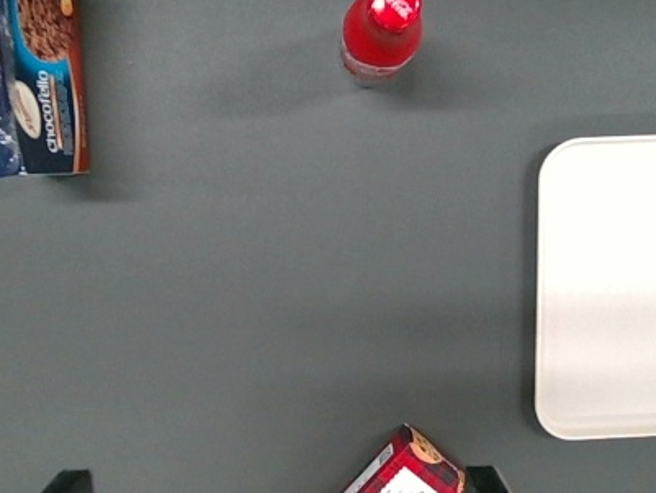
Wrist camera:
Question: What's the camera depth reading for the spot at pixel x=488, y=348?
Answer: The spot at pixel x=488, y=348 sits about 544mm away.

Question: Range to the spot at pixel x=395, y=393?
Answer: Looks like 547mm.

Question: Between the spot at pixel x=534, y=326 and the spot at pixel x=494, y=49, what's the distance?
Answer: My estimate is 231mm.

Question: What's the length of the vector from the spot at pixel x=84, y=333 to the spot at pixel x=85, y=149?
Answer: 153mm

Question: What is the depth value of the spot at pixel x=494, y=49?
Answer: Maybe 511mm.

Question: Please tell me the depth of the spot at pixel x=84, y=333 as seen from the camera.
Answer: About 527mm.

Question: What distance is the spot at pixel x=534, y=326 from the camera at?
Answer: Roughly 541mm from the viewpoint.

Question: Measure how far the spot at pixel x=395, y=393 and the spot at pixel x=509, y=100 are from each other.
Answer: About 262mm apart.

